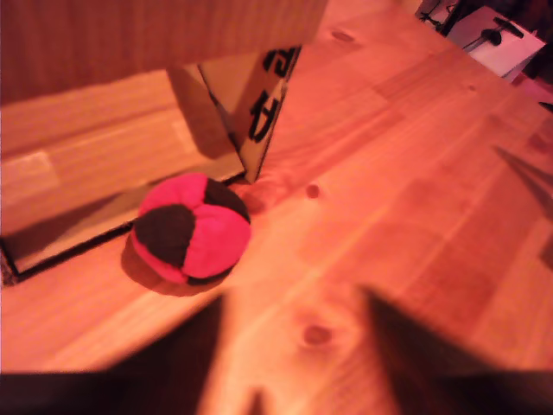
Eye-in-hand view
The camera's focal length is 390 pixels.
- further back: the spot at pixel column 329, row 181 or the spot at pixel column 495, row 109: The spot at pixel column 495, row 109.
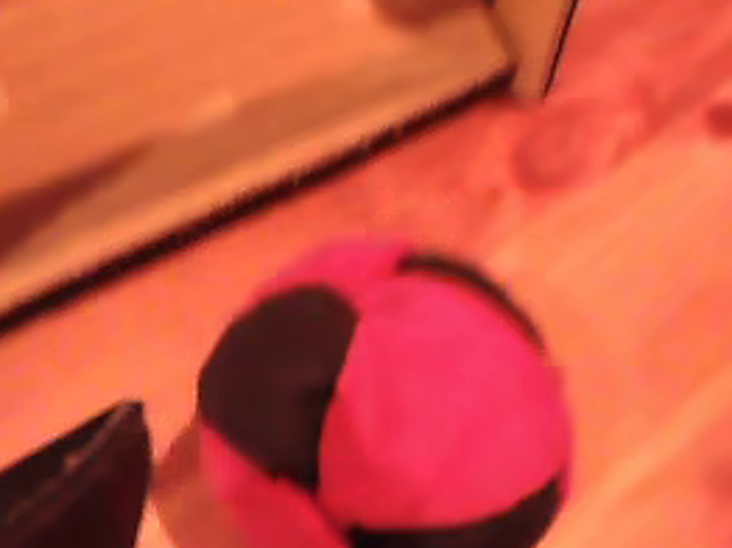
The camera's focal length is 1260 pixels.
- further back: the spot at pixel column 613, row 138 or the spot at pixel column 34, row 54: The spot at pixel column 613, row 138.
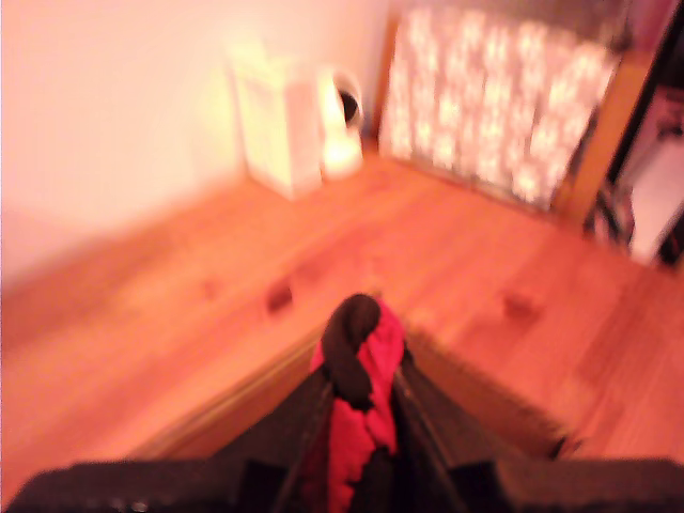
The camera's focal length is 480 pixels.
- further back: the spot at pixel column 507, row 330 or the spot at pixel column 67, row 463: The spot at pixel column 507, row 330.
